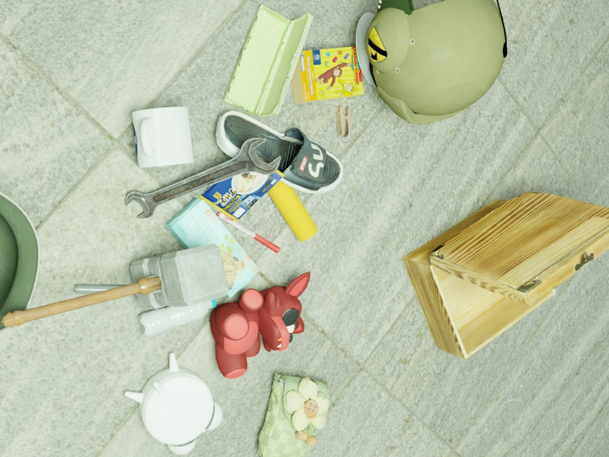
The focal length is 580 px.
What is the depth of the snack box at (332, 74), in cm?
108.3
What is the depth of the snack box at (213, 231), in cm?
103.0
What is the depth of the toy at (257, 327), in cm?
104.6
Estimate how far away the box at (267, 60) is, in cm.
101.7
